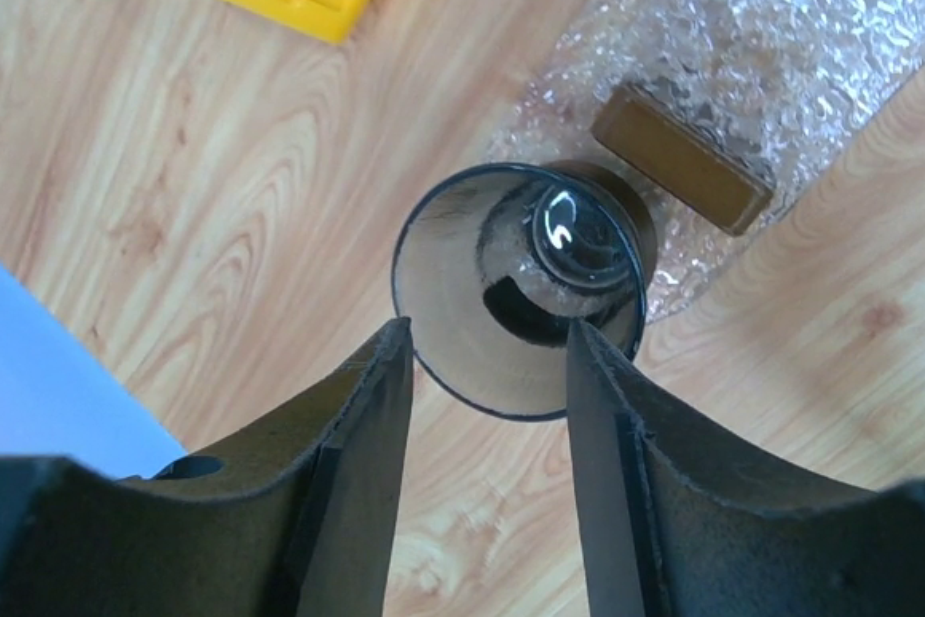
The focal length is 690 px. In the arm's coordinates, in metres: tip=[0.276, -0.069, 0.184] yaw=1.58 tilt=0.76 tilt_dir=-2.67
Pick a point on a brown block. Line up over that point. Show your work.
Brown block: pixel (638, 131)
Where the gripper would land: (639, 210)
Gap right in the image: about 0.013 m
Gap up in the image: about 0.039 m
Image right, in the arm's axes = (cos(yaw), sin(yaw)) = (cos(1.58), sin(1.58)) = (-0.009, 1.000)
Image up, in the arm's axes = (-sin(yaw), cos(yaw)) = (-1.000, -0.009)
Move = gap right * image right + gap up * image up = 0.013 * (-0.009, 1.000) + 0.039 * (-1.000, -0.009) = (-0.039, 0.013) m
Goal = tip + move = (0.276, -0.069) + (-0.039, 0.013) = (0.237, -0.056) m
Distance to move = sqrt((-0.039)^2 + 0.013^2) = 0.041 m
Lined up before the move (within 0.02 m)? 0.041 >= 0.02, so no
